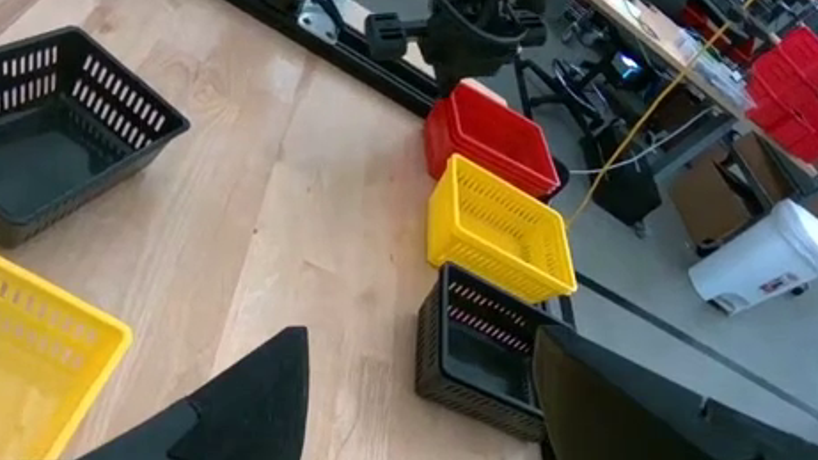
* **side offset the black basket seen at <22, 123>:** 10 in to the left
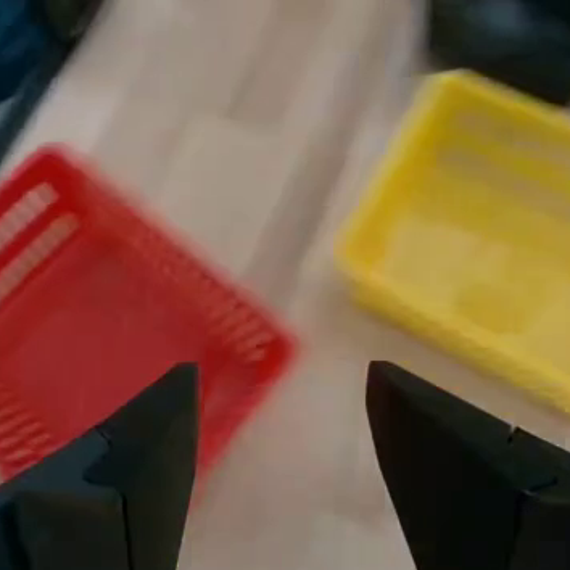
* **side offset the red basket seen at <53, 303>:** 4 in to the left
